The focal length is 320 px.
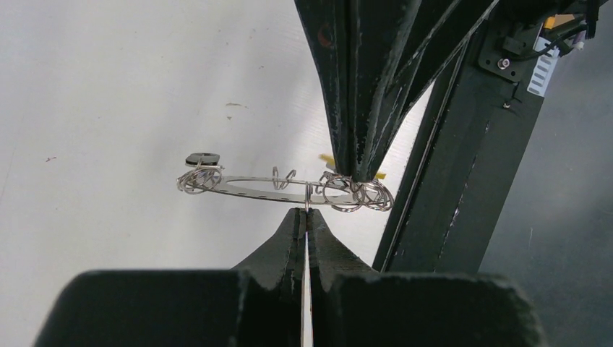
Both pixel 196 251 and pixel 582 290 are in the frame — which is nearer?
pixel 196 251

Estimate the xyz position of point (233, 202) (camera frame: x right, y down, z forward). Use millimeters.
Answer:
(-95, 32, 387)

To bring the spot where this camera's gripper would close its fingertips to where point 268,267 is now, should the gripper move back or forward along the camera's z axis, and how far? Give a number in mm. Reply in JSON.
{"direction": "back", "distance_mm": 71}

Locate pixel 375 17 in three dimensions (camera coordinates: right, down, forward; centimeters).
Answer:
(1.5, -3.6, 7.0)

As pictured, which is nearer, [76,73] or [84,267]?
[76,73]

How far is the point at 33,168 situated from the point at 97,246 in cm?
11.1

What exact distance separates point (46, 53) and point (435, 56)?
41.9cm

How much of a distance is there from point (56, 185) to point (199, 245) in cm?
17.4

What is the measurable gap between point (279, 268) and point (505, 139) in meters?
0.453

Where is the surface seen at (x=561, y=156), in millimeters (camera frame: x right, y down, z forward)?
(361, -28, 446)

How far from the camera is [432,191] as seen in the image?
16.69 inches

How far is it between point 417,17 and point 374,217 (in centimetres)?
34.7

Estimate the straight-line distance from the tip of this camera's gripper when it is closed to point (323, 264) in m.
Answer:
0.069

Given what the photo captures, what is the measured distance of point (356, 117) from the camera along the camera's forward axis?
0.301 feet

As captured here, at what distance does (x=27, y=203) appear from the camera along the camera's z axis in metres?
0.354

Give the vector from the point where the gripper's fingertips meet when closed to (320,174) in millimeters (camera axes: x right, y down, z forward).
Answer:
(14, -20, 249)

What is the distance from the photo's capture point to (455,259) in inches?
17.26

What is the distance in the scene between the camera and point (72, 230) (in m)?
0.364

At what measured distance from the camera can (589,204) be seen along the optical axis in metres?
0.463

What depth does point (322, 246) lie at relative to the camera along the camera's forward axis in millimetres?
95

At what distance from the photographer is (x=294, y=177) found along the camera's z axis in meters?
0.394

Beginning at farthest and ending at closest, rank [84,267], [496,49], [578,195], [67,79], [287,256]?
[578,195]
[496,49]
[84,267]
[67,79]
[287,256]

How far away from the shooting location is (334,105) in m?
0.094

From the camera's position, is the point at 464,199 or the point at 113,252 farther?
the point at 464,199

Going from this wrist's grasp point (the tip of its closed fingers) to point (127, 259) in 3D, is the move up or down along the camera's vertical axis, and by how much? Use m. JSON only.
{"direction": "down", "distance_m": 0.083}

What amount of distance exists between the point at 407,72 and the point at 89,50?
387 mm

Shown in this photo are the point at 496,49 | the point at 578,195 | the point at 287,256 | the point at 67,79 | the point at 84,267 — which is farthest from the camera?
the point at 578,195
